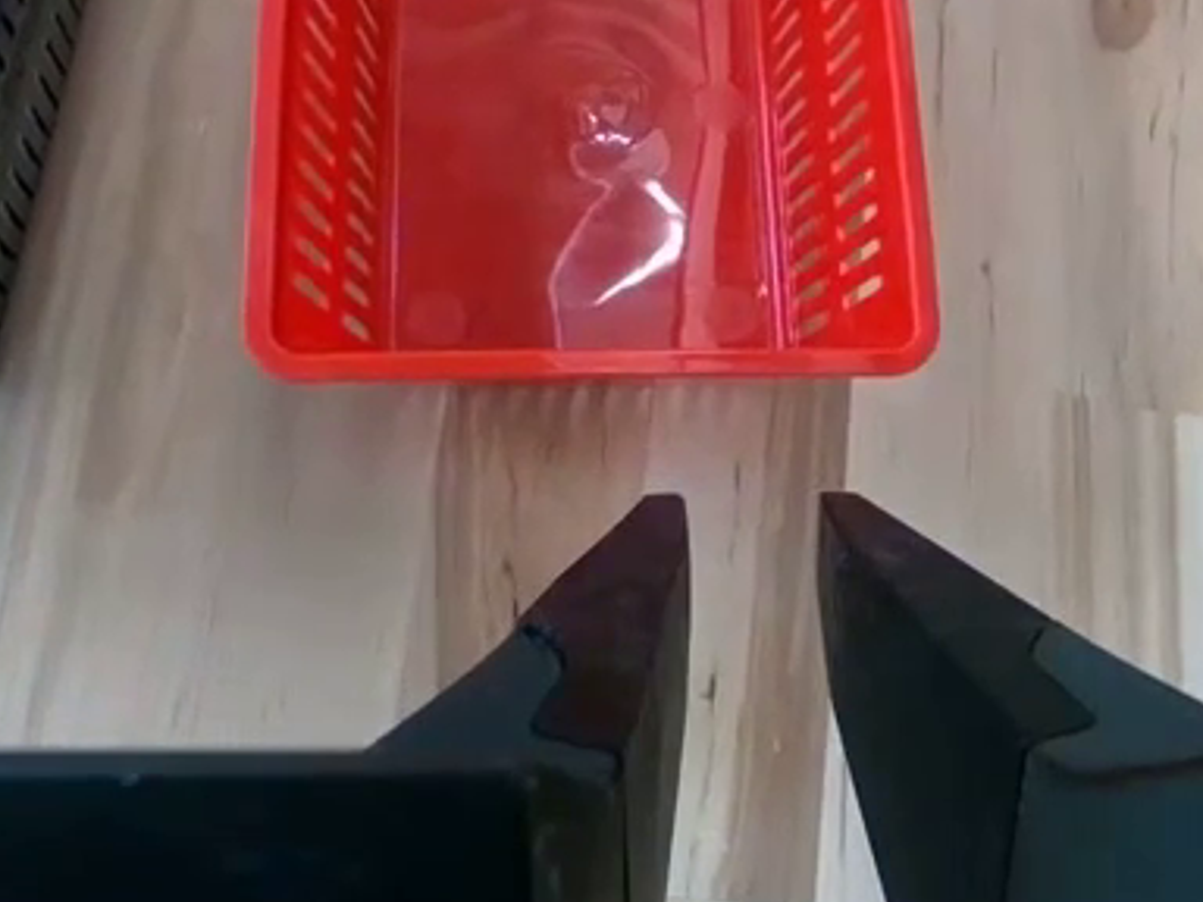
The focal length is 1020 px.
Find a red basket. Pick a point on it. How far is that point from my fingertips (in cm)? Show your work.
Where the fingertips would meet: at (766, 550), depth ≈ 11.0 cm
Red basket: at (590, 186), depth ≈ 23.0 cm
Ahead = object depth − fingertip depth = 23.0 − 11.0 = 12.0 cm
Right of the fingertips ≈ -2.9 cm
Down from the fingertips ≈ -6.1 cm
Straight-line distance = √(ahead² + right² + down²) = √(12.0² + (-2.9)² + (-6.1)²) = 13.8 cm
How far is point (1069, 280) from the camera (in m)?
0.24
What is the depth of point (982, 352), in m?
0.23
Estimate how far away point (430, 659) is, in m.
0.20
